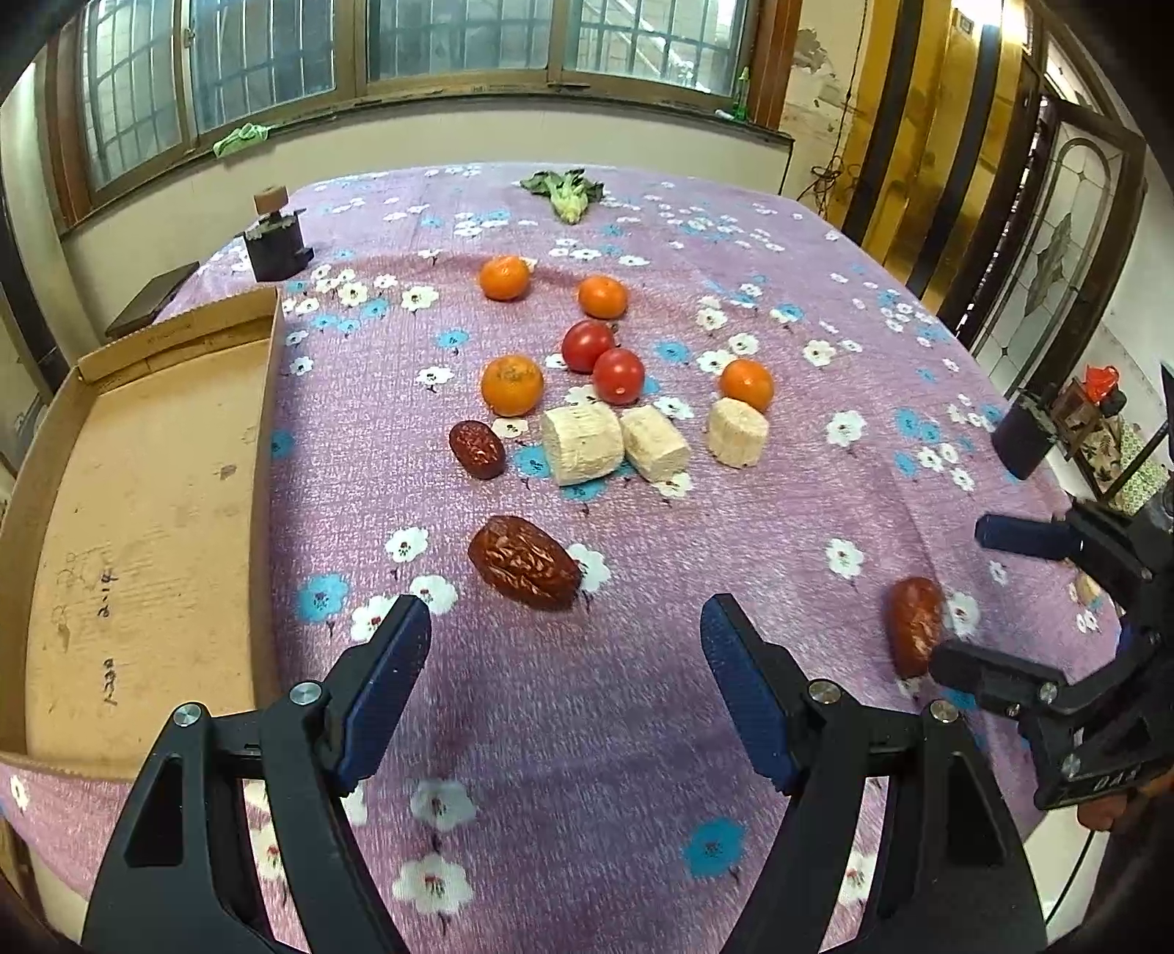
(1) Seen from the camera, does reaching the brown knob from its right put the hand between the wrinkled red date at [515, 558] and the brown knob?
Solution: yes
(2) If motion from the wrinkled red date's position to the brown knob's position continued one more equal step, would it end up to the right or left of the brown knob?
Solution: left
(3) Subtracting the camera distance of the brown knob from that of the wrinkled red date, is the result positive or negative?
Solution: negative
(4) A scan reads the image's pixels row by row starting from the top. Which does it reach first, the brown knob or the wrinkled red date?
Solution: the brown knob
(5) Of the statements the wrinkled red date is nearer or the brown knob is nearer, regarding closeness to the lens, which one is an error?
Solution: the brown knob is nearer
